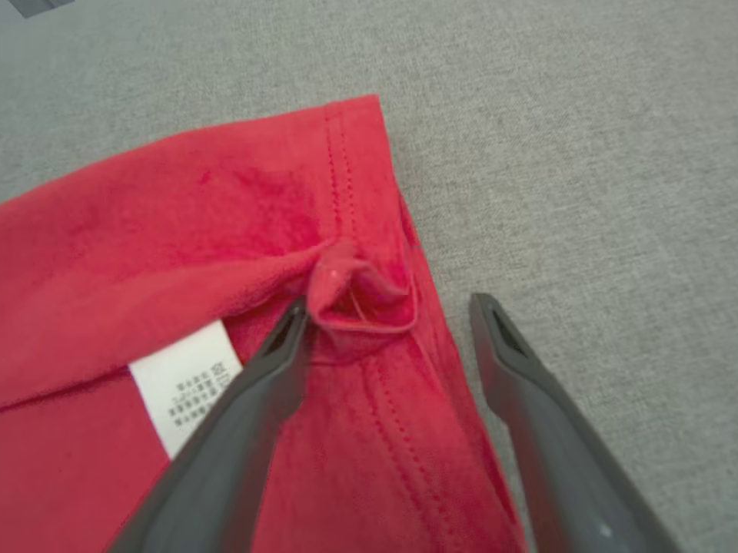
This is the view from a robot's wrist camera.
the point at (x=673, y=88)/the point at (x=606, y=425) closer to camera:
The point at (x=606, y=425).
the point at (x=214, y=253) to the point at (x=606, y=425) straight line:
116 mm.
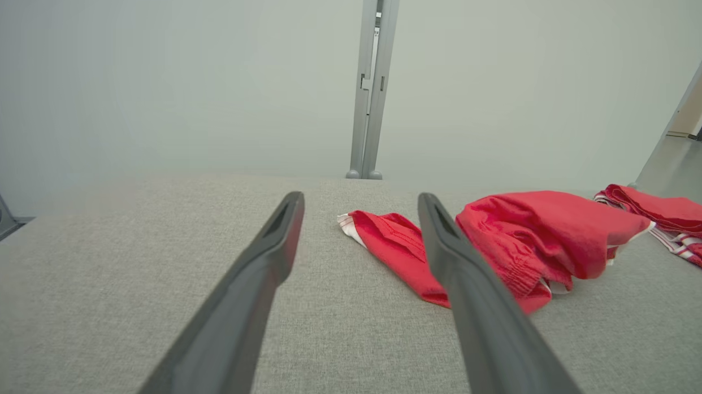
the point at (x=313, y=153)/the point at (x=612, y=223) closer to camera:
The point at (x=612, y=223).
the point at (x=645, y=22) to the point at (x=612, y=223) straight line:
837 mm.
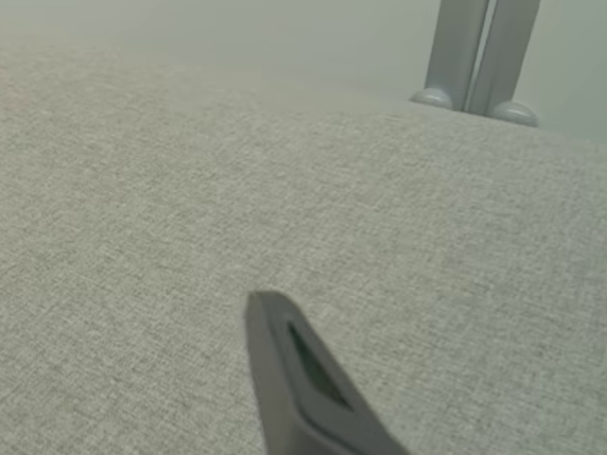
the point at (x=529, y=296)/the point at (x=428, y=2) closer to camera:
The point at (x=529, y=296).
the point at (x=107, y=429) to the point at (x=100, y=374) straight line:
20 mm.
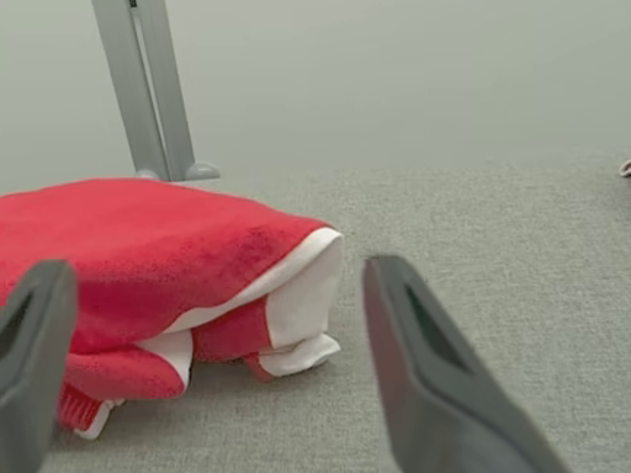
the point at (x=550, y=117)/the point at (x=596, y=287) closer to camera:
The point at (x=596, y=287).
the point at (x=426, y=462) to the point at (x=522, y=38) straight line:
734 mm.
